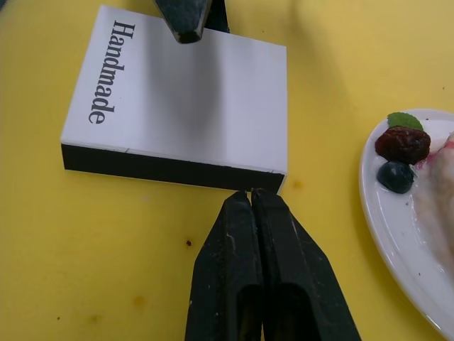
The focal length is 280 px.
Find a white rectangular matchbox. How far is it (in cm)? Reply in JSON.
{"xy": [164, 110], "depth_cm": 10.5}
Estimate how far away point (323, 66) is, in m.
0.17
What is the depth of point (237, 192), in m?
0.08
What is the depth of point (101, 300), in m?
0.09
